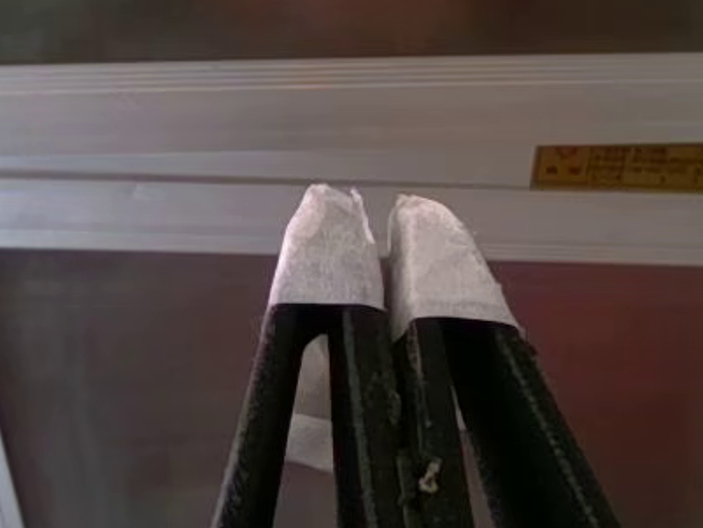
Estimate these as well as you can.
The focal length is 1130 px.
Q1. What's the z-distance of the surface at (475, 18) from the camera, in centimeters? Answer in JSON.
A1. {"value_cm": 37.8}

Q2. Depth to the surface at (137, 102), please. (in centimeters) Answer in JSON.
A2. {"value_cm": 39.7}

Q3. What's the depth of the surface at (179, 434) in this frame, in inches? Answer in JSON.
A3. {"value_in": 19.8}

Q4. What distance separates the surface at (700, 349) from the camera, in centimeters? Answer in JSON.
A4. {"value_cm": 46.1}

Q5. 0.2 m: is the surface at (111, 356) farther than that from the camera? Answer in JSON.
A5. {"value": true}

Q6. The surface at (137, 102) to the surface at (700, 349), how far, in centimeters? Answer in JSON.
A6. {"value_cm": 24.1}

